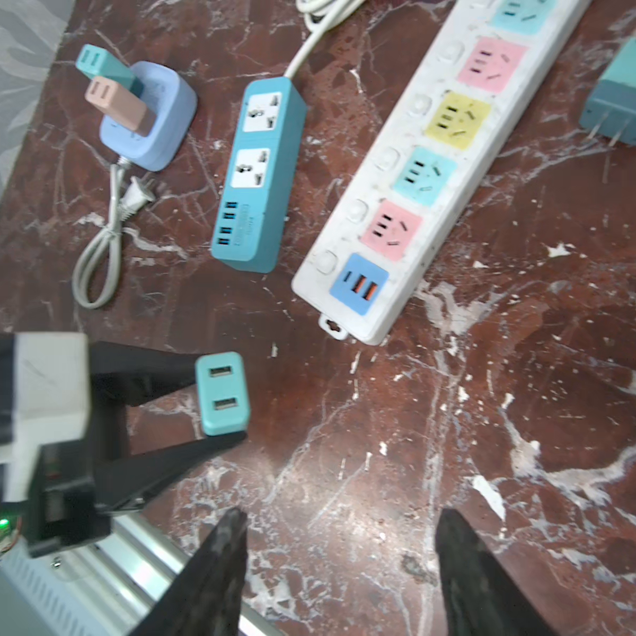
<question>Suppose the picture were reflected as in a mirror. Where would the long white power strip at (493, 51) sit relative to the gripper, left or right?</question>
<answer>left</answer>
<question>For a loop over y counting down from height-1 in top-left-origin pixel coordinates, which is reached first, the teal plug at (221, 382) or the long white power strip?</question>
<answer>the teal plug</answer>
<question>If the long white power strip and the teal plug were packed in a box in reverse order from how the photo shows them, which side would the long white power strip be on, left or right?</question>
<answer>left</answer>
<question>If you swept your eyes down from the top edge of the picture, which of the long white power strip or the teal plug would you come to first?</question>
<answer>the long white power strip</answer>
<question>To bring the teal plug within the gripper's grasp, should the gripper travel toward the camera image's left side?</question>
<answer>yes</answer>
